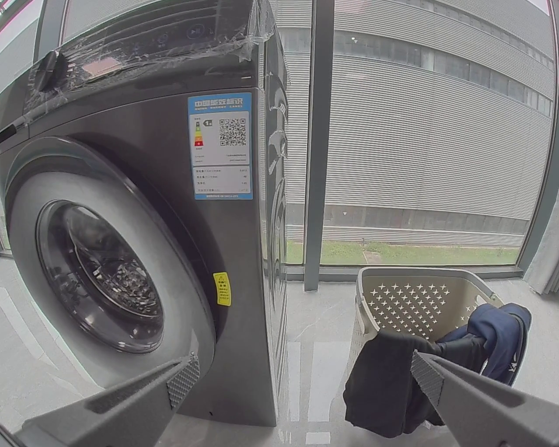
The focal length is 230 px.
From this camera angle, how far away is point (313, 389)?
570 millimetres

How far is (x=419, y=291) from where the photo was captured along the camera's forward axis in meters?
0.571

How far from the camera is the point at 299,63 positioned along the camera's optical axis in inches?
31.88

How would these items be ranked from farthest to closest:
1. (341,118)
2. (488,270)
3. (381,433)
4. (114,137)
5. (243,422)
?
(488,270) → (341,118) → (243,422) → (381,433) → (114,137)

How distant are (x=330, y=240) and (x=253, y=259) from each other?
35.20 inches

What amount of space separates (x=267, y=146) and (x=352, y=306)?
0.871 meters

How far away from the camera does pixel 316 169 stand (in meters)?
0.844

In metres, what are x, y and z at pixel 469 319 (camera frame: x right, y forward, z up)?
(0.412, 0.367, -0.203)

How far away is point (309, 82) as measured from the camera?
31.89 inches

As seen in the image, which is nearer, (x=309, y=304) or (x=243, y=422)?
(x=243, y=422)

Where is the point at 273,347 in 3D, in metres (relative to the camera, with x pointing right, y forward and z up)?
(-0.014, 0.380, -0.225)

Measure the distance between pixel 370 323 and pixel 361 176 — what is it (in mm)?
756

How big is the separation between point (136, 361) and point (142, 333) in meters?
0.056

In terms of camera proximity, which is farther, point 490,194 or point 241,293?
point 490,194

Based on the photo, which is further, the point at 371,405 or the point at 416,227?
the point at 416,227

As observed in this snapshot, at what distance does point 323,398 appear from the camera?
1.768ft

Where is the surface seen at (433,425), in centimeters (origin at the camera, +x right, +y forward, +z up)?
(38.9, 36.8, -51.5)

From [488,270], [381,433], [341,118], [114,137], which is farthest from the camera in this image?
[488,270]

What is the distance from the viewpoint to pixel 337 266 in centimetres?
114.7

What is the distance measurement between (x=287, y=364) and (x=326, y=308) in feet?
1.094

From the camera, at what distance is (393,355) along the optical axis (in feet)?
1.113

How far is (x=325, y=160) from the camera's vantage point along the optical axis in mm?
831

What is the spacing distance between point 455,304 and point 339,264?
0.650 metres
